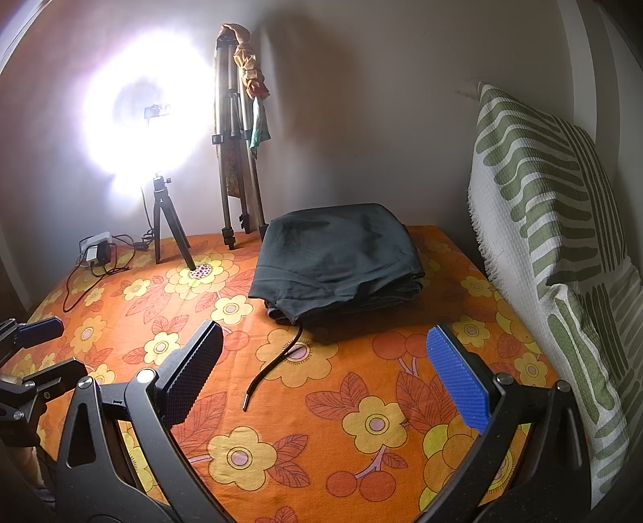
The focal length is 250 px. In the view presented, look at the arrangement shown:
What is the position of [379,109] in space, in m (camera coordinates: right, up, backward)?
(0.130, 0.324, -0.480)

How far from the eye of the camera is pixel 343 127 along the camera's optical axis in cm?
50.3

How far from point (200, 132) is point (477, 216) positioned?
0.658 meters

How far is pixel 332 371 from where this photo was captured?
27.5cm

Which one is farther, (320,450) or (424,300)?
(424,300)

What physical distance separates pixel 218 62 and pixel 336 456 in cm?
63.5

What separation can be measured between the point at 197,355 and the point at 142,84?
0.659m

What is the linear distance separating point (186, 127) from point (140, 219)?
1.034ft

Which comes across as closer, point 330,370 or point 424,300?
point 330,370

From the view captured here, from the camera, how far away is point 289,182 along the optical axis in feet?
1.856

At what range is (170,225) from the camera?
0.438 meters

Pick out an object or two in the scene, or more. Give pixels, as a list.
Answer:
- green striped pillow (555,225)

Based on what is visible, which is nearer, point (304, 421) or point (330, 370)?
point (304, 421)

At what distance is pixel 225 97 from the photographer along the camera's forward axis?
1.287 ft

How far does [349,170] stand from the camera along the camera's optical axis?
1.823 feet

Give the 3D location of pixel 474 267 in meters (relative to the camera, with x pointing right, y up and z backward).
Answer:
(0.321, -0.029, -0.452)

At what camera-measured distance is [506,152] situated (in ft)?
1.285

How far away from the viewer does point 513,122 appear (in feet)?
1.171
